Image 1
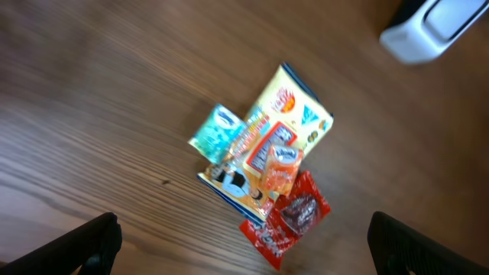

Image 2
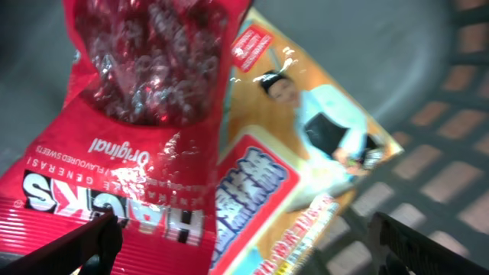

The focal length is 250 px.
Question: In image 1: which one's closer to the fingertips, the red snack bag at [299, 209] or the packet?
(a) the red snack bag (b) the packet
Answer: b

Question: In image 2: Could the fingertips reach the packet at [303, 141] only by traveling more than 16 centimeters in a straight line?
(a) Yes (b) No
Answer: b

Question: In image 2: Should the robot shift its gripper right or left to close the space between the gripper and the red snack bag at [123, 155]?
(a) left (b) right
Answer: a

